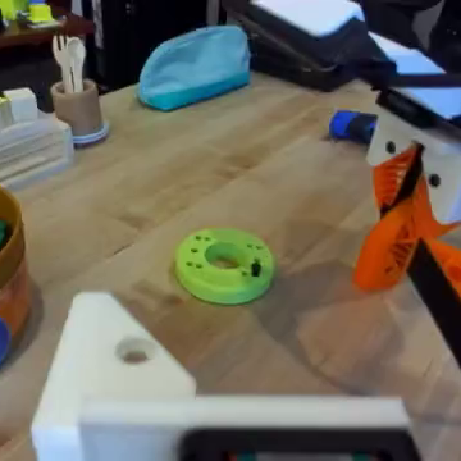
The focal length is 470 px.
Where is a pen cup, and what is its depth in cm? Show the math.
Position in the image: (77, 110)
Edges: (56, 112), (98, 104)
Span in pixels = sqrt((98 - 56)^2 + (112 - 104)^2) = 43 px
Physical span ≈ 5.5 cm
Distance = focal length * physical span / span in pixels = 470 * 5.5 / 43 = 60.1 cm
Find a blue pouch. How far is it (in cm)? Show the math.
Position in the image: (197, 65)
Edges: (182, 36), (203, 99)
Span in pixels = sqrt((203 - 182)^2 + (99 - 36)^2) = 66 px
Physical span ≈ 9.8 cm
Distance = focal length * physical span / span in pixels = 470 * 9.8 / 66 = 69.8 cm
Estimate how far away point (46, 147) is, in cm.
54.7
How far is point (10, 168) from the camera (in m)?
0.528
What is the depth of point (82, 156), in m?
0.595
